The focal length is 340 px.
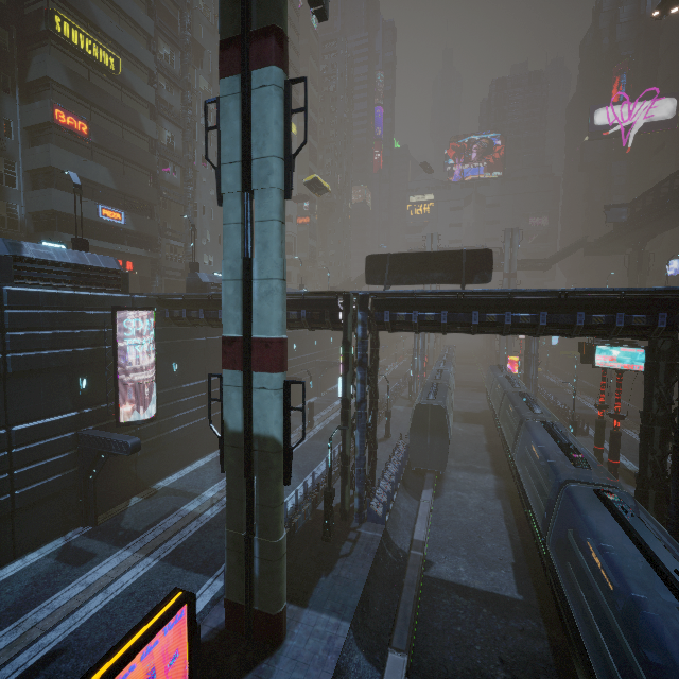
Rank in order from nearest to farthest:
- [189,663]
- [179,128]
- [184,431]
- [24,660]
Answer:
[189,663] < [24,660] < [184,431] < [179,128]

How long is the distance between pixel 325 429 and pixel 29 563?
21.6m

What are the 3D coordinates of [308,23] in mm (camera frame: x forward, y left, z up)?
(77312, 7127, 71876)

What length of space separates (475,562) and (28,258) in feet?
83.3

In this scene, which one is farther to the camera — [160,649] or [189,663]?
[160,649]

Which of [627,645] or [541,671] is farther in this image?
[541,671]

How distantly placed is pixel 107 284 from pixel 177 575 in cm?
1506

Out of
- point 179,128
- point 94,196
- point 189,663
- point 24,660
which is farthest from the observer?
point 179,128

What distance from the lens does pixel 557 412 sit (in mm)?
38062

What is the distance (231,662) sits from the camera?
10.7m

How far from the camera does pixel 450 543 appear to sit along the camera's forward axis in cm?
1805

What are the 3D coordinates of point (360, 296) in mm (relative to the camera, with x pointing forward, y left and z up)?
(17016, -1037, 2154)

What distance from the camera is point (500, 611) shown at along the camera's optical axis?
1392 cm

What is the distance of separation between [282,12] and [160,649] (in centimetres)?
2014

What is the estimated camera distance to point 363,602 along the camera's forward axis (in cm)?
1330

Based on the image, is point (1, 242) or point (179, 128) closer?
point (1, 242)

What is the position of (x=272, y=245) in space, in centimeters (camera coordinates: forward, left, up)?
(1027, 204, 284)

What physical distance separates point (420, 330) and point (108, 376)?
55.7 feet

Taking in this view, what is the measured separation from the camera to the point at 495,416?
31984mm

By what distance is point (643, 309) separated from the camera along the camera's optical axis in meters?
13.3

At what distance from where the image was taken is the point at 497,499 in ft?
73.9

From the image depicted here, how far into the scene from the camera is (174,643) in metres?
10.8

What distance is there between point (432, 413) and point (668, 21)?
3906 inches
